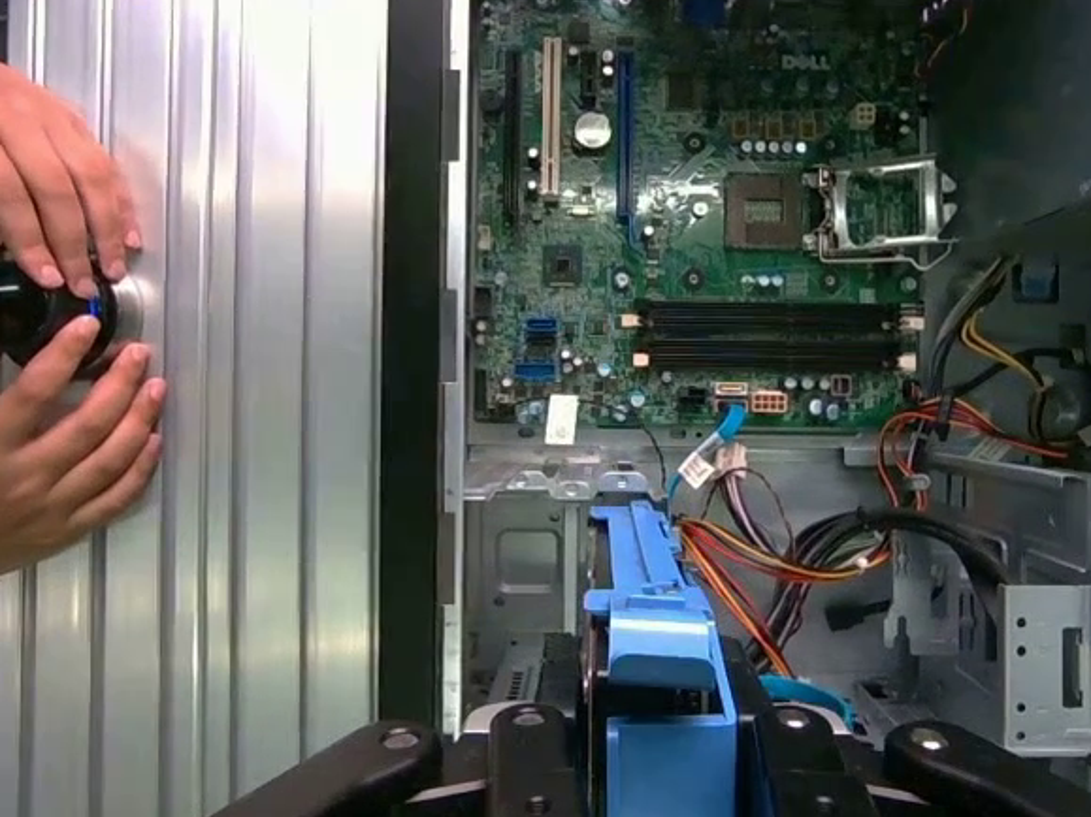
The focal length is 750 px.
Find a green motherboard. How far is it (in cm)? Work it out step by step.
Location: (654, 285)
Edge pixels: (690, 423), (702, 22)
Size in the image = √((702 − 690)² + (423 − 22)²) = 401 px
Actual size ≈ 22.2 cm
Depth = focal length × actual size ÷ size in the image = 750 × 22.2 ÷ 401 = 41.5 cm
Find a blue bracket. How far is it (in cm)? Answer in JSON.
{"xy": [671, 765], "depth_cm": 11.5}
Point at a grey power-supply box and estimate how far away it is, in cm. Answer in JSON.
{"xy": [1069, 89], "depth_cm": 29.1}
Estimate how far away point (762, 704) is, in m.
0.12
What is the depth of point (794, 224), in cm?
40.6
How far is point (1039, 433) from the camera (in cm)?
38.9
